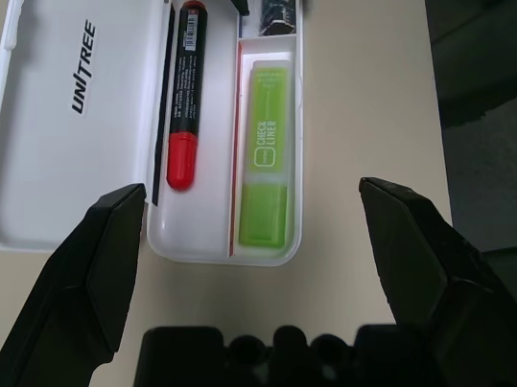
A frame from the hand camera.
What is the direct line distance between the marker and the lime-green highlighter? [centimeters] Round it.
Answer: 6
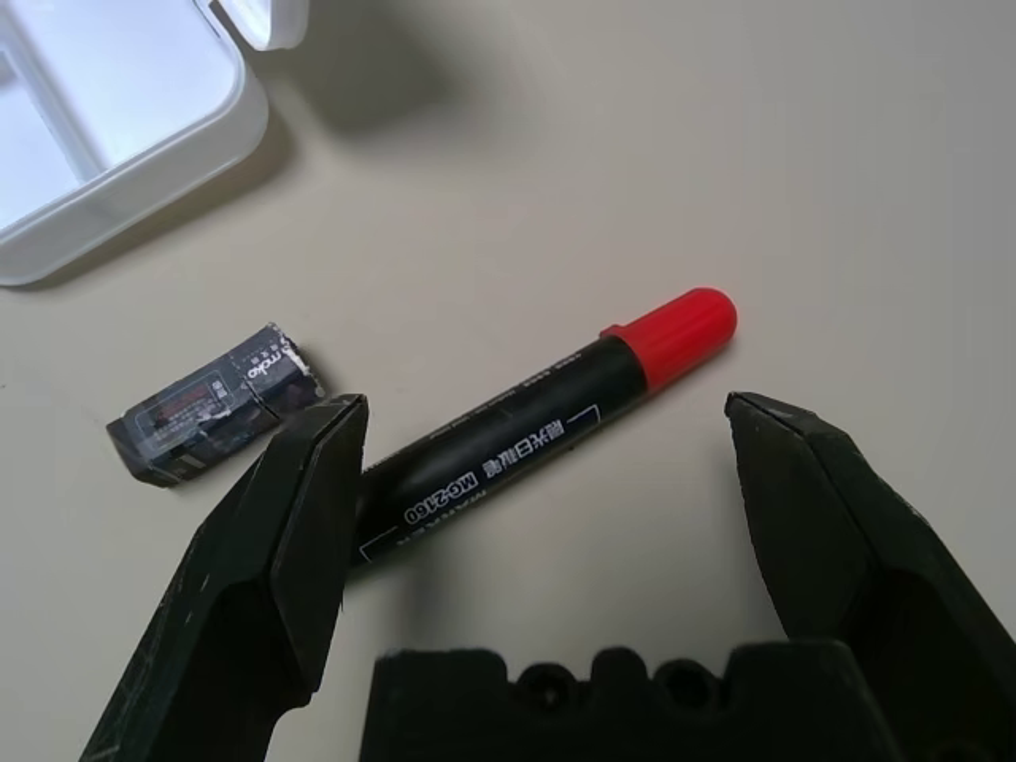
What is the direct line distance between the red marker and the small silver-grey block? [centimeters] Round it.
Answer: 7
